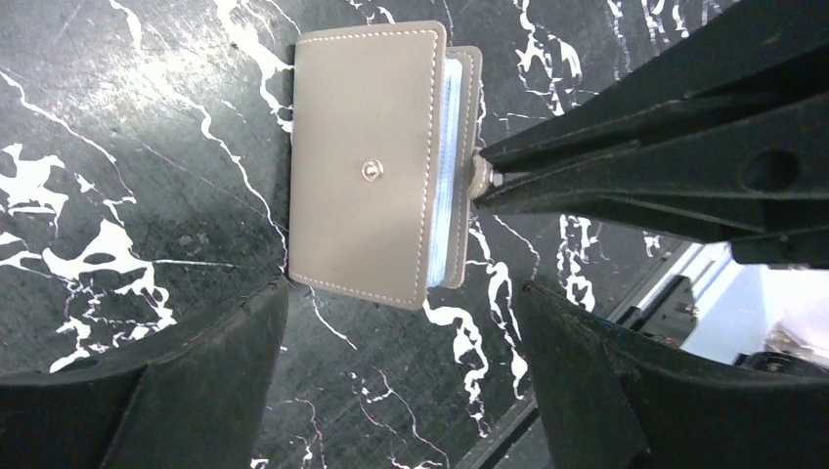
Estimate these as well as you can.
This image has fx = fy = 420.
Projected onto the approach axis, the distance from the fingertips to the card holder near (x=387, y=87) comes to 6 centimeters.
